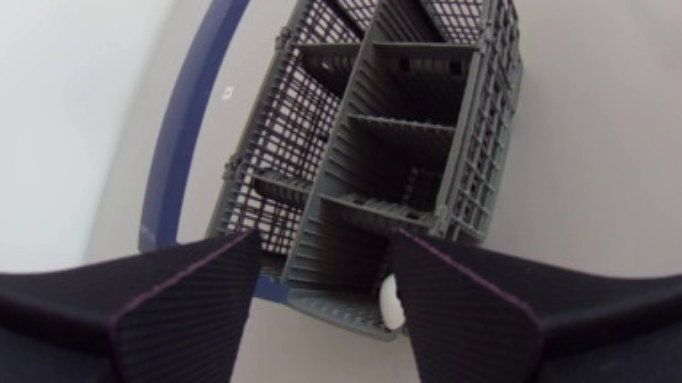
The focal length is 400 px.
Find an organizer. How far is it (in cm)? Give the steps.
Location: (367, 159)
Edges: (264, 84), (500, 177)
Apparent size = sqrt((500 - 264)**2 + (177 - 84)**2) = 254 px
Real size ~ 16.9 cm
Depth = focal length * real size / apparent size = 400 * 16.9 / 254 = 26.6 cm
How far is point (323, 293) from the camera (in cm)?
22.6
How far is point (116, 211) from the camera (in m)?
0.569
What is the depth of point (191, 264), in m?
0.069
